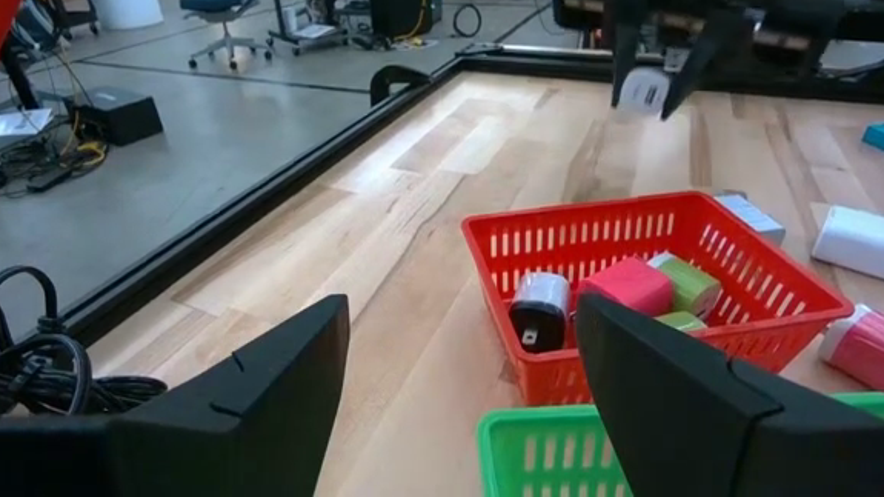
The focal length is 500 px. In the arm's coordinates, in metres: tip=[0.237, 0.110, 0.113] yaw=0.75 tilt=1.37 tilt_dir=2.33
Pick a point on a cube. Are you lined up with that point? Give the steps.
Cube: pixel (643, 93)
Going straight down, the gripper lands: below the image
Gap right in the image ≈ 0.141 m
Gap up in the image ≈ 0.257 m
Image right, in the arm's axes = (cos(yaw), sin(yaw)) = (cos(0.75), sin(0.75)) = (0.732, 0.682)
Image up, in the arm's axes = (-sin(yaw), cos(yaw)) = (-0.682, 0.732)
Move = gap right · image right + gap up · image up = 0.141 · (0.732, 0.682) + 0.257 · (-0.682, 0.732) = (-0.072, 0.284) m
Goal = tip + move = (0.237, 0.110) + (-0.072, 0.284) = (0.165, 0.394) m
Distance to move = √((-0.072)² + 0.284²) = 0.293 m
Lined up (within 0.02 m)? 0.293 ≥ 0.02, so no
